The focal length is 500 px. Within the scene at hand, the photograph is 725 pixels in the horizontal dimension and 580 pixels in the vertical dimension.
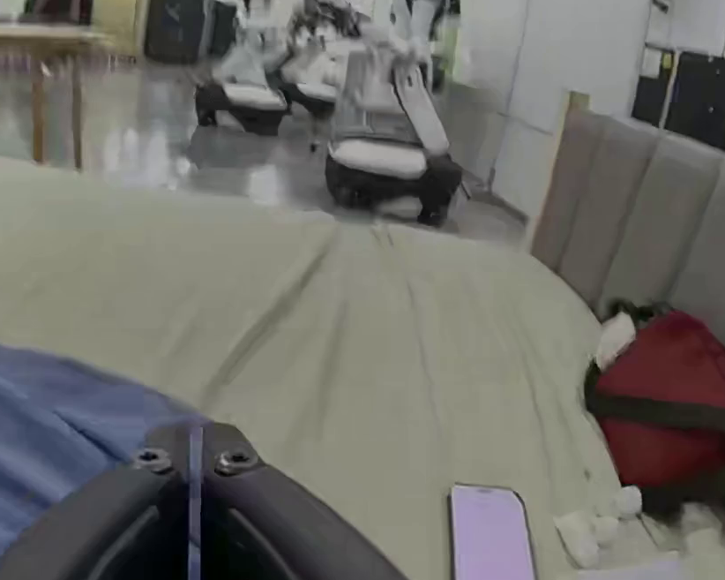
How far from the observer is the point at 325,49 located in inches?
179.21

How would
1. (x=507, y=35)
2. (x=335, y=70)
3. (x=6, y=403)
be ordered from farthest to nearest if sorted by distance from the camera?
1. (x=335, y=70)
2. (x=507, y=35)
3. (x=6, y=403)

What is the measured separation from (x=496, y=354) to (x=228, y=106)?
3286 millimetres

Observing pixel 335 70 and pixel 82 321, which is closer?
pixel 82 321

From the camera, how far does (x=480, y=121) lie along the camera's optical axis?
3.447 metres

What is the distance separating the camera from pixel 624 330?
0.672 meters

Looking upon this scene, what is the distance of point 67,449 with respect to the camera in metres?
0.354

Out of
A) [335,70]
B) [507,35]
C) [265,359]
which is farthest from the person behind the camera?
[335,70]

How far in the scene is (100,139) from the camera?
2.864 m

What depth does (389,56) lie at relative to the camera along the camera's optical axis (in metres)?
2.323

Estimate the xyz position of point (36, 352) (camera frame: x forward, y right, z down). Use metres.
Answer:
(0.450, -0.337, 0.078)

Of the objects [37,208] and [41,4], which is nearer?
[37,208]

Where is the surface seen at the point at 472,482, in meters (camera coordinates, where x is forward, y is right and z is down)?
(0.488, 0.119, 0.191)

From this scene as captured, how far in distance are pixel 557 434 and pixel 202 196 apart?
0.814 meters

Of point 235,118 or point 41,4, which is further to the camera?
point 41,4

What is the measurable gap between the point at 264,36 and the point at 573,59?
87.45 inches

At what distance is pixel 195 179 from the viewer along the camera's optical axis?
8.302ft

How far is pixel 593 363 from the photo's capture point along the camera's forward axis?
73.3 centimetres

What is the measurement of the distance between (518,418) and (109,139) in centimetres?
316.9

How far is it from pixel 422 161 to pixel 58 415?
2284mm

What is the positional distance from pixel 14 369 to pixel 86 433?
0.121 m

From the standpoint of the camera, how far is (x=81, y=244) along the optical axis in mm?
686

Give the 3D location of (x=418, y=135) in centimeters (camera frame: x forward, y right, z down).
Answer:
(254.0, 31.5, -78.0)
